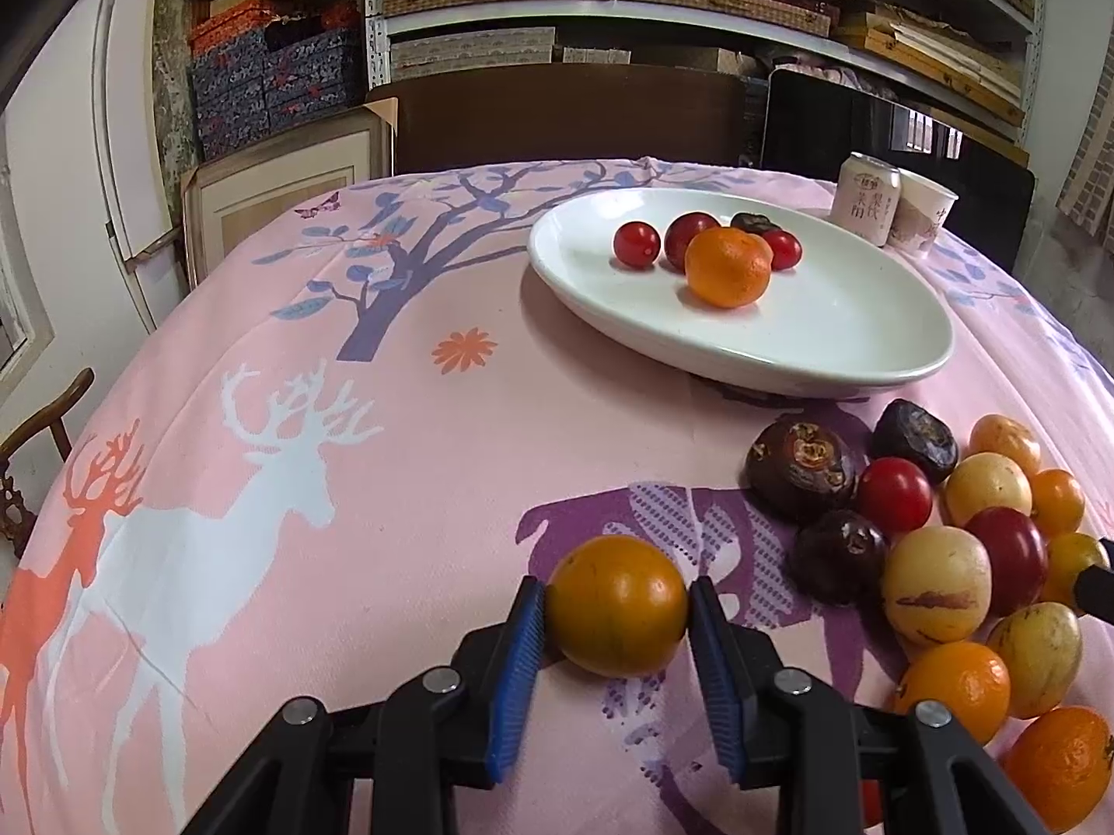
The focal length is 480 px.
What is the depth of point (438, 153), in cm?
85.9
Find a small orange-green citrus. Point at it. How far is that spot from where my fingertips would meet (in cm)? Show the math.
Where the fingertips would meet: at (613, 599), depth ≈ 13.1 cm
Small orange-green citrus: at (619, 606), depth ≈ 10.2 cm
Ahead = object depth - fingertip depth = 10.2 - 13.1 = -2.9 cm
Right of the fingertips ≈ 0.1 cm
Down from the fingertips ≈ -0.6 cm
Total distance = √(ahead² + right² + down²) = √((-2.9)² + 0.1² + (-0.6)²) = 3.0 cm
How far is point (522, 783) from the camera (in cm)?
10.2
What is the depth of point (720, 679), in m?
0.08
